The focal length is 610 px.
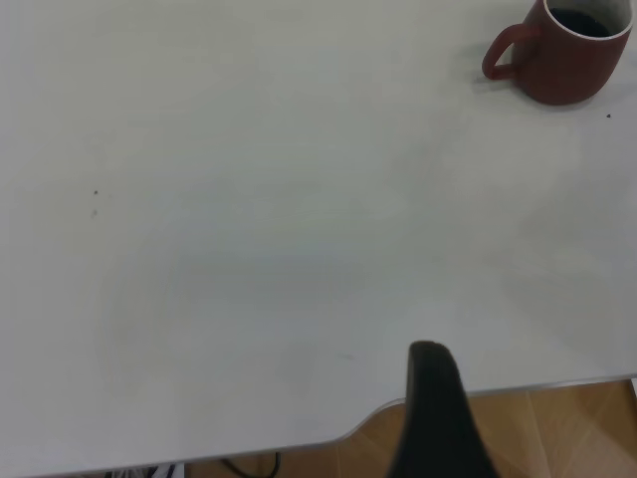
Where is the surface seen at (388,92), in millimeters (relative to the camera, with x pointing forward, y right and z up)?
(598, 62, 151)

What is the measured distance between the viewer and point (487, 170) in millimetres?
558

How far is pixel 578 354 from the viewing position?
0.484 metres

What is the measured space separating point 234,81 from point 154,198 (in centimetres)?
14.8

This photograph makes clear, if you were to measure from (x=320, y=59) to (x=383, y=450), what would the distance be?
4.110 ft

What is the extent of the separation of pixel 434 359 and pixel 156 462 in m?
0.392

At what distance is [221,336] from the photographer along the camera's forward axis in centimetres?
49.2

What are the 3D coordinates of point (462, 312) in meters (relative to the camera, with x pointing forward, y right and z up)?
(0.499, 0.112, -0.054)

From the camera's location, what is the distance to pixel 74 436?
45.8 cm

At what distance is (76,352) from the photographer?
0.487 metres

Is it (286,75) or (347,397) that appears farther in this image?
(286,75)

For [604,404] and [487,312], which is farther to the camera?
[604,404]

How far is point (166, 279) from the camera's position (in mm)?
513

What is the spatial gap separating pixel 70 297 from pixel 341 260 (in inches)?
8.92

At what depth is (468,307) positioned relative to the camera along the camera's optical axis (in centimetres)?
50.1

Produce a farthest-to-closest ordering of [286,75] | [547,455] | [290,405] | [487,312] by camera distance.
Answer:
1. [547,455]
2. [286,75]
3. [487,312]
4. [290,405]

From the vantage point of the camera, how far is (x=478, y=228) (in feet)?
1.748

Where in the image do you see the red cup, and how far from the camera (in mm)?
(561,55), 526 mm
